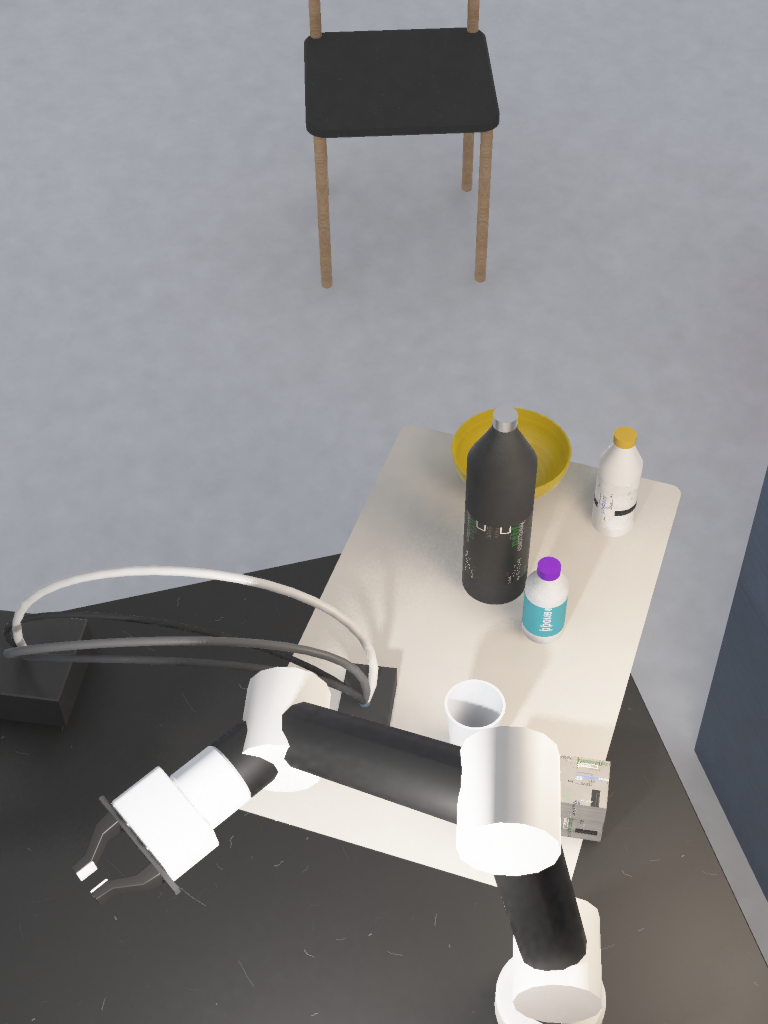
> Is the cup at (472, 709) nearer the camera than the spot at (184, 157), or is it the reverse?
cup at (472, 709)
> how much deeper in the frame is the spot at (174, 376) than the bottle at (498, 511)
Measure in feet.
5.2
> How much distance lies between the cup at (472, 709) and the bottle at (498, 511), point to point? Measure in feet.
0.8
> The spot at (673, 814) and the spot at (517, 1008): which one is nearer to the camera?
spot at (517, 1008)
> Report the depth value at the spot at (20, 718). Measure in feet.
6.1
> Along the viewing direction, how far away is the spot at (562, 787)? Measure in feet.
5.6
> What's the camera's distance to the spot at (451, 844)? Measure in feet.
5.7
> How far are the spot at (517, 1008) and the spot at (673, 814) from each other? Measure in feet.
1.2
